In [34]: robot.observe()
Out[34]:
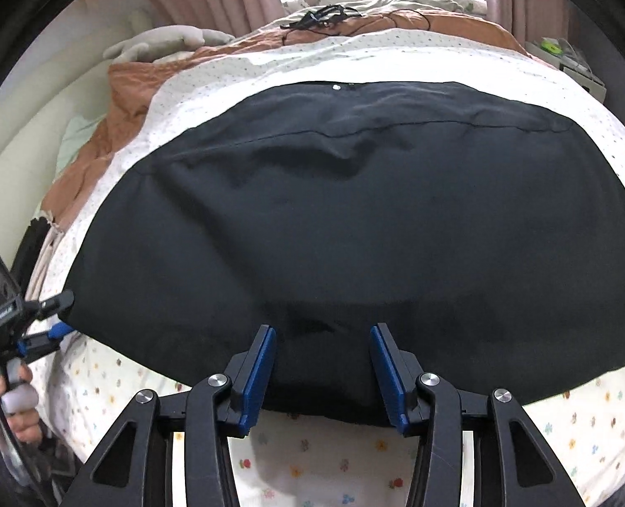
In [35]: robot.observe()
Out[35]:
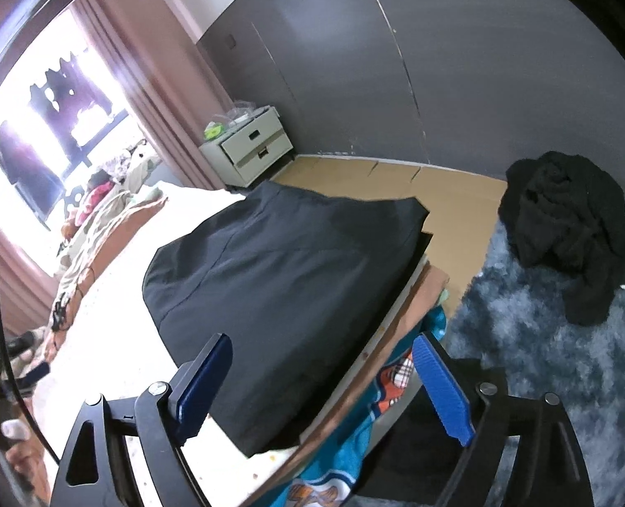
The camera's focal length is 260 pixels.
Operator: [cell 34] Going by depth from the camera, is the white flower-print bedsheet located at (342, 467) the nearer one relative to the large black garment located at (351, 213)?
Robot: Yes.
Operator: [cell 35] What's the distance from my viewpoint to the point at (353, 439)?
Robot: It's 28.0 centimetres away.
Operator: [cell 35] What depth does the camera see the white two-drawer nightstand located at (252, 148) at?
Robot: That's 135.2 centimetres.
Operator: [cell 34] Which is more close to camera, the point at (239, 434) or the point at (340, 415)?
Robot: That's the point at (239, 434).
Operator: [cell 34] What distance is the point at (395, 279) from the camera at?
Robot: 12.7 centimetres or so.
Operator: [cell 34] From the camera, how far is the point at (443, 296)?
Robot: It's roughly 11.5 centimetres from the lens.
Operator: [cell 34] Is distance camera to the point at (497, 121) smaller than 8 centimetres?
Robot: No.
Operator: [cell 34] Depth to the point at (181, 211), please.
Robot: Close to 20.5 centimetres.
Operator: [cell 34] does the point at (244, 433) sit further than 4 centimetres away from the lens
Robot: Yes.
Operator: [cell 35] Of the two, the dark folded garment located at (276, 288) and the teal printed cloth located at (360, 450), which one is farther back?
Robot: The teal printed cloth is the farther one.
